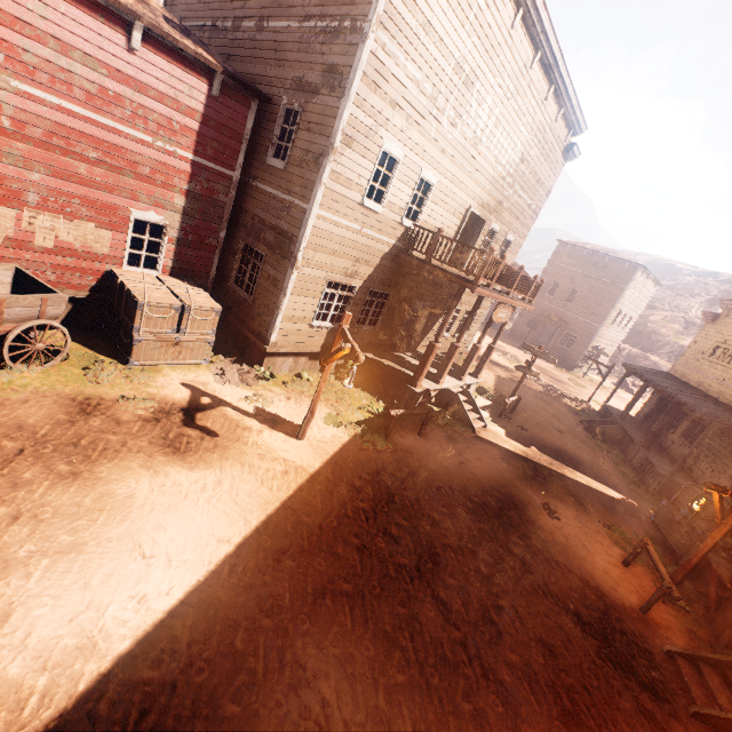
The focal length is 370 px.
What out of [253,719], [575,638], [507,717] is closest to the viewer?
[253,719]

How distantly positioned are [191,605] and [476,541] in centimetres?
587

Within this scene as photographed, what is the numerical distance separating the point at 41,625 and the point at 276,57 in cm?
1292

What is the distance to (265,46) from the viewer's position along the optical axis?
10.4 m

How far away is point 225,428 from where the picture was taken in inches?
328

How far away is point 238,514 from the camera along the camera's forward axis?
6379 mm

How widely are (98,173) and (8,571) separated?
26.8 ft

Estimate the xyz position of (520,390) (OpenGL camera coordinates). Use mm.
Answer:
(9342, -1482, -22062)

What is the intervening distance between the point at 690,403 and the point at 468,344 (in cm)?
1006

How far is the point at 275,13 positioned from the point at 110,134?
5864 millimetres

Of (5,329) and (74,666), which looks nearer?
(74,666)

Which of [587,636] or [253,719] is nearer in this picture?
[253,719]

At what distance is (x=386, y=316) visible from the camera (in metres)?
14.1

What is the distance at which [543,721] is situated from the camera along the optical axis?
5.23 metres

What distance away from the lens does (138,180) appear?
8977mm

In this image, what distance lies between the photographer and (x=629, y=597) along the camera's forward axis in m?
8.45

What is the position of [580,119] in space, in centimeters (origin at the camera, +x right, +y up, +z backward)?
(948, 1090, -1619)

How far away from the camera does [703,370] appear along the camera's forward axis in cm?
1892

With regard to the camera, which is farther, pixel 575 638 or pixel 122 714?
pixel 575 638

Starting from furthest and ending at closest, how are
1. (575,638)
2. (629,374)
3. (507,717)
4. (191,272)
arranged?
(629,374) → (191,272) → (575,638) → (507,717)

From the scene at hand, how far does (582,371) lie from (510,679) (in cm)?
3869

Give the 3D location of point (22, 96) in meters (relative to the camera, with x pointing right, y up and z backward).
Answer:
(-6.61, 5.18, -7.04)

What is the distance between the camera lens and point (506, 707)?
17.1ft
